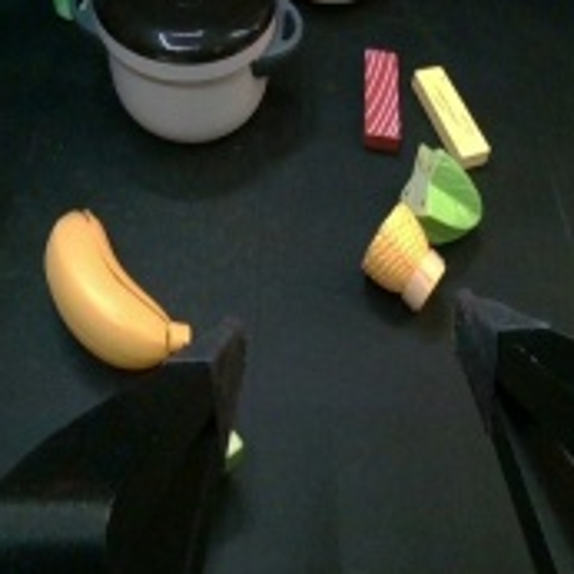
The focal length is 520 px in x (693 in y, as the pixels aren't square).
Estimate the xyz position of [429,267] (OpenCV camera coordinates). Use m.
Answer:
(0.081, -0.008, 0.288)

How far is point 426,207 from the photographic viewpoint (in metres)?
0.304

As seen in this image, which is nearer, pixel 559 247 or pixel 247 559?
pixel 247 559

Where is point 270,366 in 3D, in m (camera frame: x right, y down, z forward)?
(-0.008, 0.032, 0.285)

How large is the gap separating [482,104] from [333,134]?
127mm

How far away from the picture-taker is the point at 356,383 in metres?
0.282

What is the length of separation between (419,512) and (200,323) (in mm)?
137

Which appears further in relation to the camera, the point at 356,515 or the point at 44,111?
the point at 44,111

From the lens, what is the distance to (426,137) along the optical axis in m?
0.371

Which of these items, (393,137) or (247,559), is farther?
(393,137)

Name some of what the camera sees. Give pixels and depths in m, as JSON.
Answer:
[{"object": "table", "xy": [280, 253], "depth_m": 0.317}]

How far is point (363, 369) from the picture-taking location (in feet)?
0.938

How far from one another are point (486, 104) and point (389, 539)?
10.53 inches

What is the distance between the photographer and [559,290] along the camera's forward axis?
0.318 m

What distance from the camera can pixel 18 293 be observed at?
0.975ft

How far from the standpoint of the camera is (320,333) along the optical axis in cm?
29.5

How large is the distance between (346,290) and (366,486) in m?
0.088

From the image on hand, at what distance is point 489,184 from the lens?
354 mm
